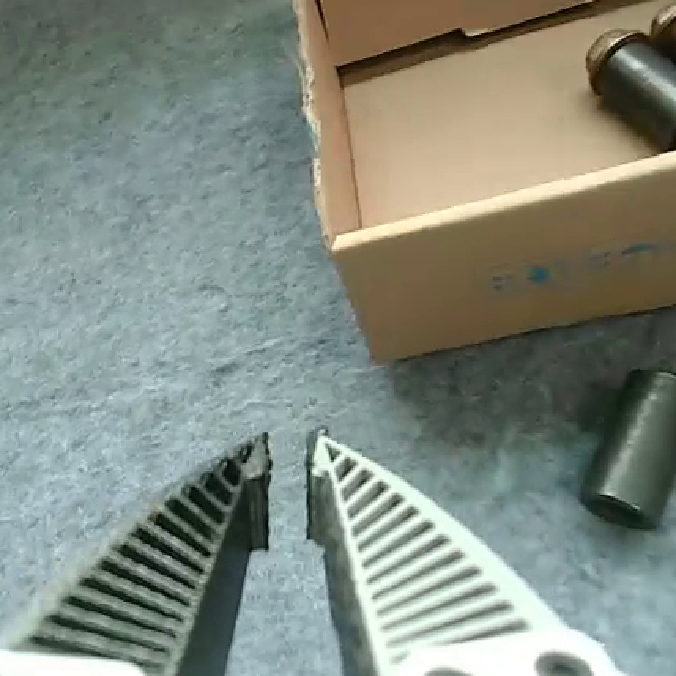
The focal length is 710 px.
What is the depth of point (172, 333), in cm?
24.2
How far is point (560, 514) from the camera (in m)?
0.175
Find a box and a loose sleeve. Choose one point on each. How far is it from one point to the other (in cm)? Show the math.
Box: pixel (549, 267), depth ~ 16.9 cm
Loose sleeve: pixel (642, 446), depth ~ 16.2 cm
Difference in the image plane ~ 4.6 cm
Depth difference = 16.9 - 16.2 = 0.7 cm
Straight-line distance = sqrt(difference in the image plane**2 + depth difference**2) = sqrt(4.6**2 + 0.7**2) = 4.7 cm
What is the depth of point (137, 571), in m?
0.094
